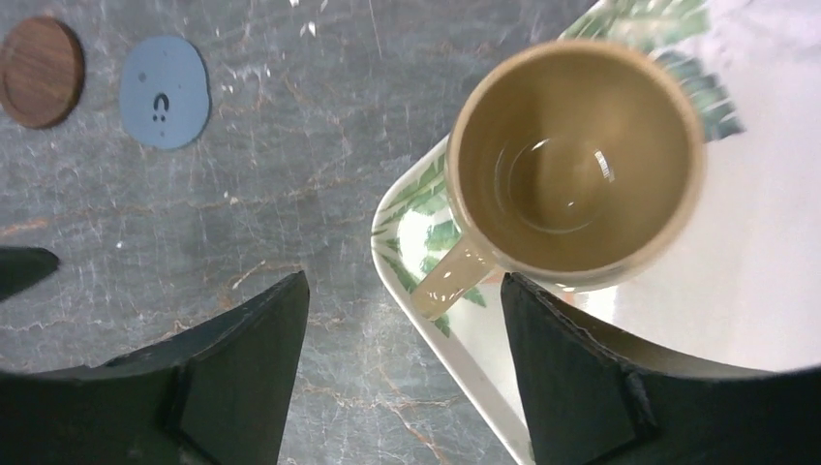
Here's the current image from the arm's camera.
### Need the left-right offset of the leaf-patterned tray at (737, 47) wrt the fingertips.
Right by 16.5 cm.

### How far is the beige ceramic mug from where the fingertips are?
12.3 cm.

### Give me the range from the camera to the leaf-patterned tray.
20.7 cm.

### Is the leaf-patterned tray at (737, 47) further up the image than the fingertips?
Yes.

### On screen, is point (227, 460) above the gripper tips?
No.

